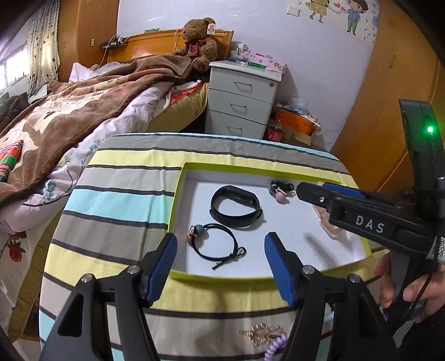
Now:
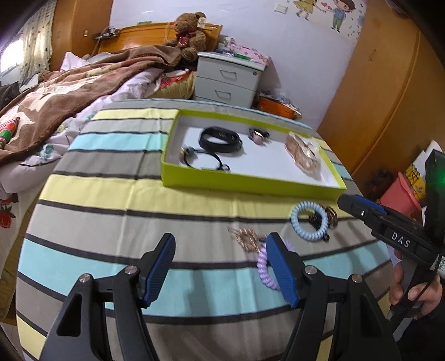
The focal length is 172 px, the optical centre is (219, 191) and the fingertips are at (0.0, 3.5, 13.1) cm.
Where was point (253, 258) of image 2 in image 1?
[262, 350]
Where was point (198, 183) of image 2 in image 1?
[208, 280]
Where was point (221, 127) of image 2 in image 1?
[236, 187]
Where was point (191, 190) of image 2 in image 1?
[201, 284]
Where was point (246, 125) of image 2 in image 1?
[266, 178]
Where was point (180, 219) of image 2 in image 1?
[191, 317]
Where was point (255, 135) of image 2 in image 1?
[277, 192]
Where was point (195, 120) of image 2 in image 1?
[206, 174]
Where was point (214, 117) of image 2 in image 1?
[228, 170]
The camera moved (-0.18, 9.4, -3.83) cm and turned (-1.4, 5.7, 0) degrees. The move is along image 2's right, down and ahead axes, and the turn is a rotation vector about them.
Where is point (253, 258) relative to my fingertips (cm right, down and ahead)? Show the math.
Match in image 1: (262, 350)
Lens distortion: too large to triangulate
Depth ≈ 16.0 cm
Right of the camera ≈ 3.3 cm
Down from the camera ≈ 6.8 cm
From the fingertips = (right, down, depth) - fingertips = (3.3, 6.8, 16.0) - (0.0, 3.5, 13.1) = (3.3, 3.3, 2.9) cm
Is that point where the fingertips would close? no
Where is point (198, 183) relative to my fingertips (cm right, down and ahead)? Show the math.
Match in image 1: (208, 280)
Lens distortion: too large to triangulate
Depth ≈ 19.1 cm
Right of the camera = (x - centre x) · depth / focal length = (198 - 219) · 19.1 / 172 = -2.3 cm
Down from the camera = (y - centre y) · depth / focal length = (183 - 191) · 19.1 / 172 = -0.9 cm
From the fingertips = (right, down, depth) - fingertips = (-2.3, -0.9, 19.1) - (0.0, 3.5, 13.1) = (-2.3, -4.4, 6.0) cm
Is that point where the fingertips would close? no
